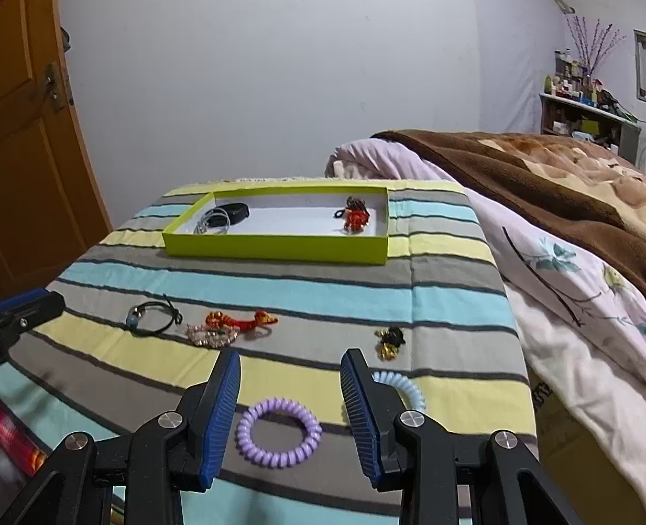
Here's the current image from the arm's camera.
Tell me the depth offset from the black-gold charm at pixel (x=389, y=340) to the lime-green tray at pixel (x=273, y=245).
Approximately 0.108m.
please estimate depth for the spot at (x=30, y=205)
It's 0.857m away.
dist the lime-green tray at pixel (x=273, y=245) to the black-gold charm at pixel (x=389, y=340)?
About 0.170m apart.
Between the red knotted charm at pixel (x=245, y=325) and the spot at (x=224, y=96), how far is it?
Just about 1.283m.
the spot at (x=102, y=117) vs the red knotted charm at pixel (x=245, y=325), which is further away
The spot at (x=102, y=117) is deeper.
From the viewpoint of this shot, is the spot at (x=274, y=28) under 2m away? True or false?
True
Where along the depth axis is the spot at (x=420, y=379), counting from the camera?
0.214m or so.
